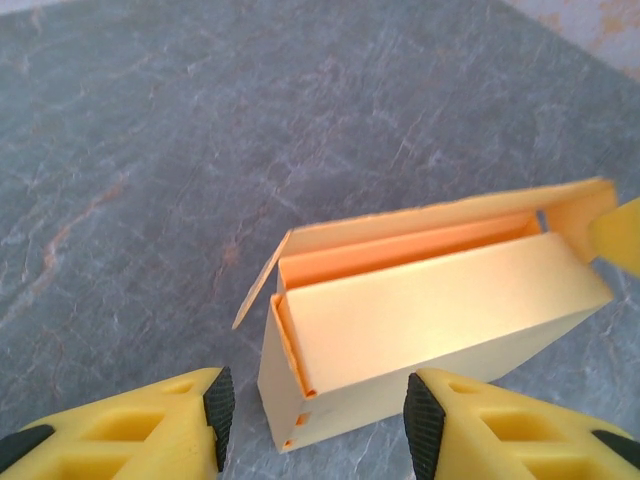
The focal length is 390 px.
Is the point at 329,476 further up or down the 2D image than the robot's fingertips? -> The point at 329,476 is further down in the 2D image.
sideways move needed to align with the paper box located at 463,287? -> Estimate: 5.9 centimeters to the right.
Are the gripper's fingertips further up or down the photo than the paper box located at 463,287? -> The gripper's fingertips are further down in the photo.
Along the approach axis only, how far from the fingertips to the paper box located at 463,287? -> Close to 6.9 centimeters.
